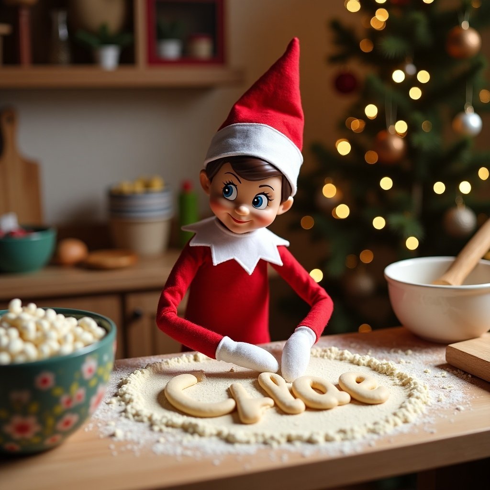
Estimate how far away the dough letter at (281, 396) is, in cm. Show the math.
Endpoints: (263, 372), (298, 414)
Real span: about 7.3 cm
Apparent span = sqrt((298 - 263)^2 + (414 - 372)^2) = 55 px
Focal length: about 610 px
Depth = focal length * real span / apparent span = 610 * 7.3 / 55 = 81.0 cm
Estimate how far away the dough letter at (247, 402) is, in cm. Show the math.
Endpoints: (229, 386), (273, 406)
Real span: about 6.1 cm
Apparent span = sqrt((273 - 229)^2 + (406 - 386)^2) = 48 px
Depth = focal length * real span / apparent span = 610 * 6.1 / 48 = 77.5 cm
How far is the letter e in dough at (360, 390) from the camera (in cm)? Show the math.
Endpoints: (340, 375), (385, 401)
Real span: about 7.2 cm
Apparent span = sqrt((385 - 340)^2 + (401 - 375)^2) = 52 px
Depth = focal length * real span / apparent span = 610 * 7.2 / 52 = 84.5 cm
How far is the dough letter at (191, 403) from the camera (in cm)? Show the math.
Endpoints: (171, 379), (228, 413)
Real span: about 8.7 cm
Apparent span = sqrt((228 - 171)^2 + (413 - 379)^2) = 66 px
Depth = focal length * real span / apparent span = 610 * 8.7 / 66 = 80.4 cm
